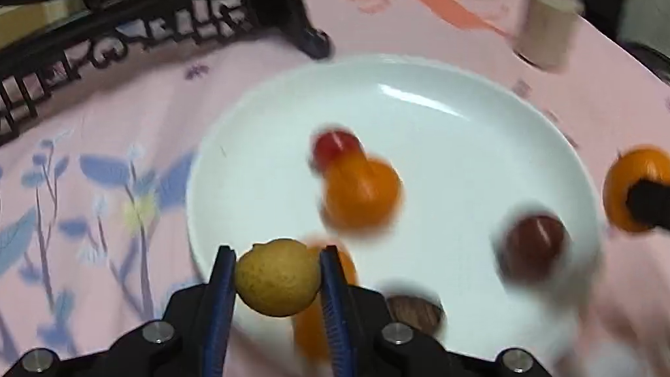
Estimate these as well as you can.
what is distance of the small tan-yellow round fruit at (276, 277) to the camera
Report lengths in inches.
The depth is 4.2 inches.
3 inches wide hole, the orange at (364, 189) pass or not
yes
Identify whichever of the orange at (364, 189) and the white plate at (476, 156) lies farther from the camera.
The white plate is farther.
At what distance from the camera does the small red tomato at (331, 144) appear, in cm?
It's about 24.9 centimetres away.
